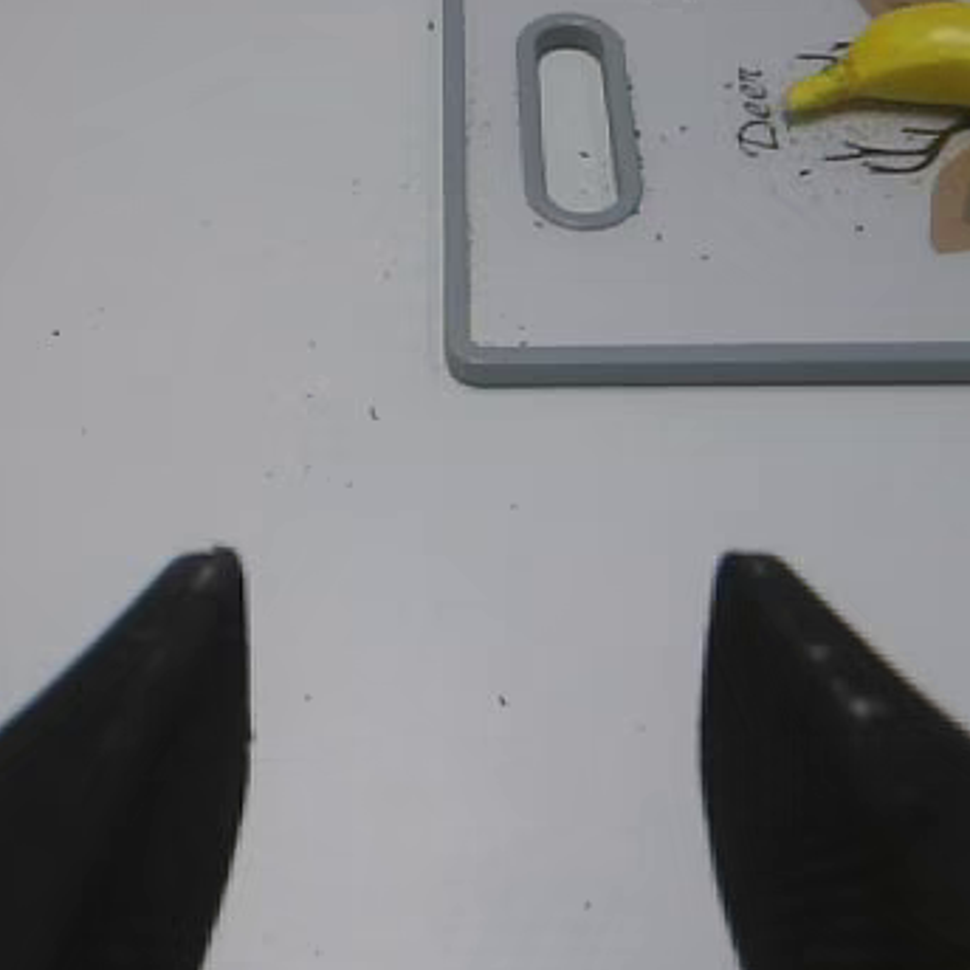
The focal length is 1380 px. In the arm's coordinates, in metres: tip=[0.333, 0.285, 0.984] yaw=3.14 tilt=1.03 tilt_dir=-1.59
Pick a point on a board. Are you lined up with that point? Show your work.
Board: pixel (669, 277)
Spot straight below the gripper: below the picture
Gap right in the picture ~ 0.073 m
Gap up in the picture ~ 0.231 m
Picture right, in the arm's axes = (cos(yaw), sin(yaw)) = (cos(3.14), sin(3.14)) = (-1.000, 0.002)
Picture up, in the arm's axes = (-sin(yaw), cos(yaw)) = (-0.002, -1.000)
Move = gap right * picture right + gap up * picture up = 0.073 * (-1.000, 0.002) + 0.231 * (-0.002, -1.000) = (-0.073, -0.231) m
Target = tip + move = (0.333, 0.285) + (-0.073, -0.231) = (0.260, 0.054) m
Length of the move = sqrt((-0.073)**2 + (-0.231)**2) = 0.242 m
Lined up (within 0.02 m)? 0.242 >= 0.02, so no
